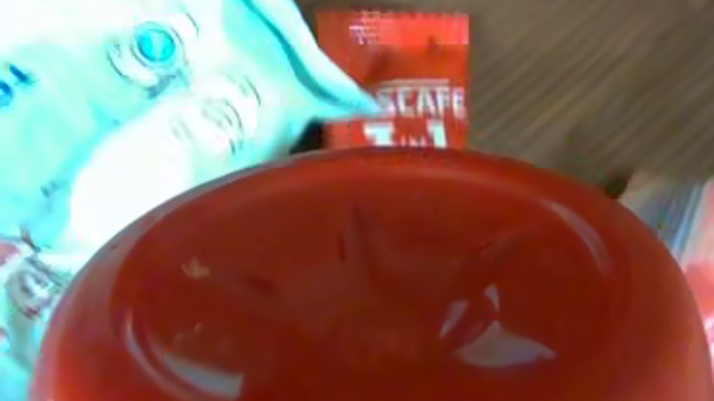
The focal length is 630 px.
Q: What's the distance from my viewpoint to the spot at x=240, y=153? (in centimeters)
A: 12cm
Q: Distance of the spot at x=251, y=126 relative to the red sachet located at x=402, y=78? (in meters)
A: 0.03m
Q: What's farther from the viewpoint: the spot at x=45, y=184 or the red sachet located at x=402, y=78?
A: The red sachet located at x=402, y=78
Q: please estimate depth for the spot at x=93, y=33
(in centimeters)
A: 10cm
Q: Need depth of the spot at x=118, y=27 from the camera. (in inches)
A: 4in
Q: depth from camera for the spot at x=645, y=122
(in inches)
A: 6in
